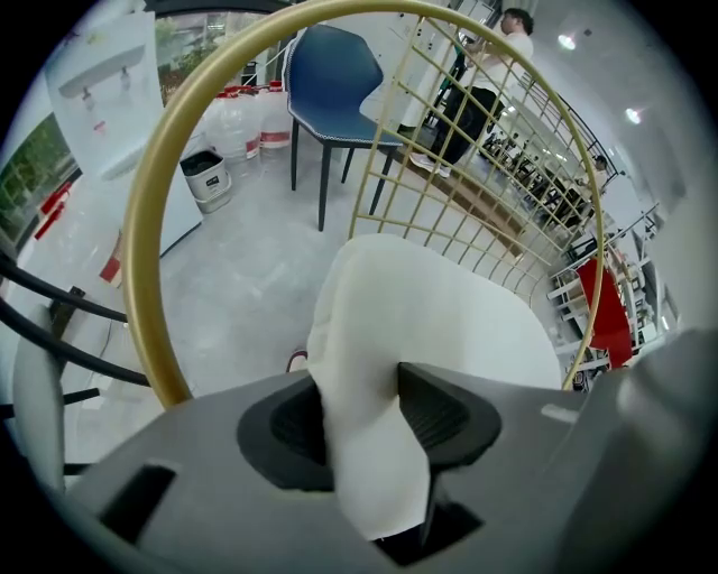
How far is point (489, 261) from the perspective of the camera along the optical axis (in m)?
1.14

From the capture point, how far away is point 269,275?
60.2 centimetres

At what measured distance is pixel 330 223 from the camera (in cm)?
80.0

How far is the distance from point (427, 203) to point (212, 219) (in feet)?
4.53

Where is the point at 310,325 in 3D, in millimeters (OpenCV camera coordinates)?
(-187, 145, 576)

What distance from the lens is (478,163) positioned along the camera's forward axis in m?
1.79

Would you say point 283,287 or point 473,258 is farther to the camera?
point 473,258

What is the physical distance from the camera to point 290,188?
823mm

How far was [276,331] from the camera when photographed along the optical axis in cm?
53.1

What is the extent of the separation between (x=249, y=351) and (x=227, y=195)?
0.73 metres

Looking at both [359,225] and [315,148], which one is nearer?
[359,225]

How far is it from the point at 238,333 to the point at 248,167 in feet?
2.71

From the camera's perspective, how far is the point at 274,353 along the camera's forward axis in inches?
19.65

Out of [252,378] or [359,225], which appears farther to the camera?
[359,225]

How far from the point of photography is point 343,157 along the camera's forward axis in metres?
1.12

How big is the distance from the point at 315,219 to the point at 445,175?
1344 millimetres

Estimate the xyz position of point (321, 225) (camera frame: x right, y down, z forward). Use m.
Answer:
(-0.189, -0.268, 0.737)
